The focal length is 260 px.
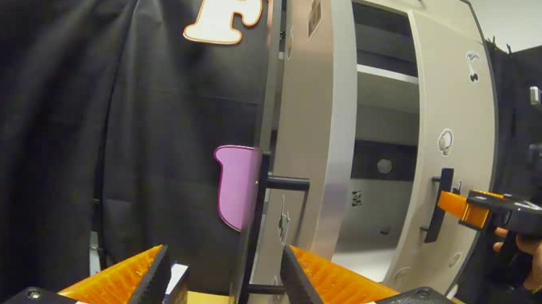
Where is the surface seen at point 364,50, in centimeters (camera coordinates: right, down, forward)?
(28.0, -32.2, 65.4)

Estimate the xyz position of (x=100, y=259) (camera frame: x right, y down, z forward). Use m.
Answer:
(-0.471, 0.368, 0.562)

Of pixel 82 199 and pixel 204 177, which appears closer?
pixel 82 199

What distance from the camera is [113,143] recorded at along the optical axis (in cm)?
56.1

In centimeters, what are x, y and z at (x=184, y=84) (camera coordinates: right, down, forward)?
(-22.9, -20.9, 64.4)

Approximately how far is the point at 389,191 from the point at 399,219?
110mm

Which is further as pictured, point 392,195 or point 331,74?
point 392,195

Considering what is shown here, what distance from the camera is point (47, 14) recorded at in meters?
0.272

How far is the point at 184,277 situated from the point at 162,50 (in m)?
0.676

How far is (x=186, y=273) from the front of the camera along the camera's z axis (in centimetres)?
50.5

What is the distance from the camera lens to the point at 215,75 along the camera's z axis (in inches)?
25.58

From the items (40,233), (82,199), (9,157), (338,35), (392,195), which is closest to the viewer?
(338,35)

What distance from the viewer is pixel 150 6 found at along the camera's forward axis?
602mm

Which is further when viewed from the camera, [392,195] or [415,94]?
[392,195]

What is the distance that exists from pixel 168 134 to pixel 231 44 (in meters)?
0.331

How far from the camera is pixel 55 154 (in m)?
0.394

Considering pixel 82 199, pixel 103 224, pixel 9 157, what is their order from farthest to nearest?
pixel 103 224 → pixel 82 199 → pixel 9 157

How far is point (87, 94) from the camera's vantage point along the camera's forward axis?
45.6 cm

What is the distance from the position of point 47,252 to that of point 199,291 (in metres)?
0.478

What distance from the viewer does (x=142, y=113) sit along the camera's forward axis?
606mm

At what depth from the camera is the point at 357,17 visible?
0.467 m

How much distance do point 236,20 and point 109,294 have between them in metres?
0.750

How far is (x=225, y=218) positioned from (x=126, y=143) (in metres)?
0.349
